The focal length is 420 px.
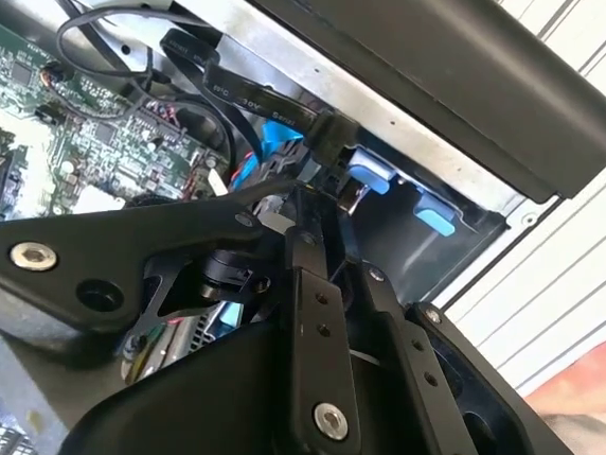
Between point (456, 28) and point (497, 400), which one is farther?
point (456, 28)

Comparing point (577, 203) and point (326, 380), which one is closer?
point (326, 380)

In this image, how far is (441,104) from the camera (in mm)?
128

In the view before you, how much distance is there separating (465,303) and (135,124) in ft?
1.012

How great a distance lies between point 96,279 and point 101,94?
24.6cm

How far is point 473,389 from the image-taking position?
0.100 metres

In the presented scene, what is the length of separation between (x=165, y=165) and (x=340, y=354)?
0.251 meters

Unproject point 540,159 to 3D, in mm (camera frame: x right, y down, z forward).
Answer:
(77, -22, 135)

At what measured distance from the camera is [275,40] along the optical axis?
120 mm

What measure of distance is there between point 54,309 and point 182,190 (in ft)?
0.828

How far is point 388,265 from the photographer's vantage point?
218mm

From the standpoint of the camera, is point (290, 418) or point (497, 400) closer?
point (290, 418)

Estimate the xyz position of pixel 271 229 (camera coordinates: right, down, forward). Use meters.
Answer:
(-0.009, 0.001, 0.123)

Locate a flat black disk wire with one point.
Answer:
[251, 99]

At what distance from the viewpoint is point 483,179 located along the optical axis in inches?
5.51

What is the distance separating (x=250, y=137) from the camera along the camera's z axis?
0.200m

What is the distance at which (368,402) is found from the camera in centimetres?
8.2

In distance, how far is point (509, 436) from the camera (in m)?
0.087
